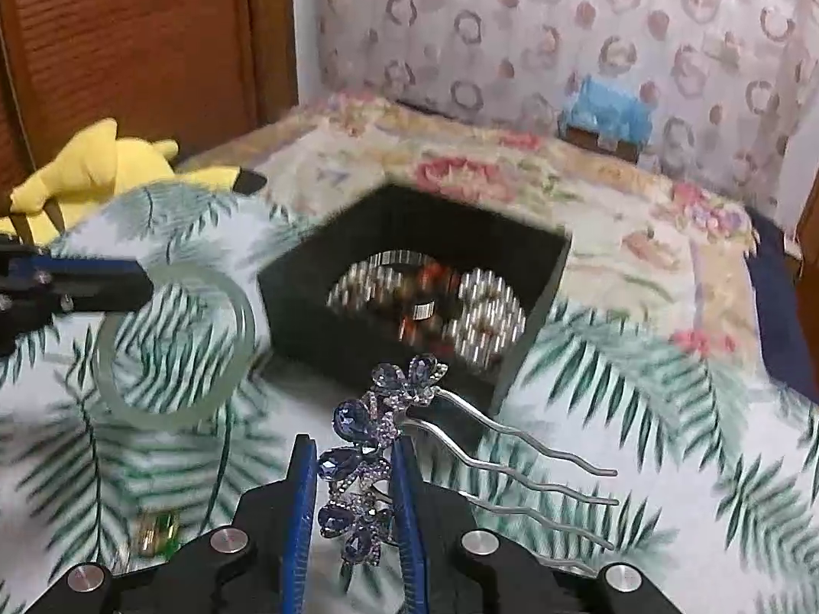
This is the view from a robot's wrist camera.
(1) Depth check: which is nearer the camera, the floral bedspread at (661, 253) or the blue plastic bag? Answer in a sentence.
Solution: For the floral bedspread at (661, 253) versus the blue plastic bag, closer to the camera is the floral bedspread.
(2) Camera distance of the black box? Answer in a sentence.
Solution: From the look of it, the black box is 21.9 centimeters from the camera.
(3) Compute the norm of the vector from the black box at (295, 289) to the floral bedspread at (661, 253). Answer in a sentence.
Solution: Going straight from the black box at (295, 289) to the floral bedspread at (661, 253) covers 92.5 centimeters.
